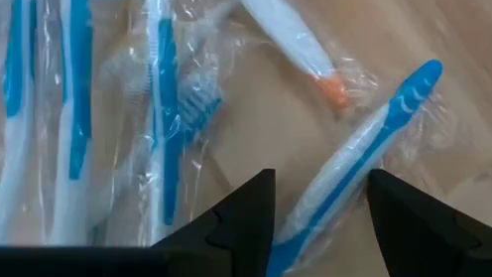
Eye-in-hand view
The depth of the blue-and-white toothbrush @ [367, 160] is 107mm.
Relative to where the jaws point in the wrist view, the blue-and-white toothbrush is 8mm up.
To center on the blue-and-white toothbrush, the arm must translate right.
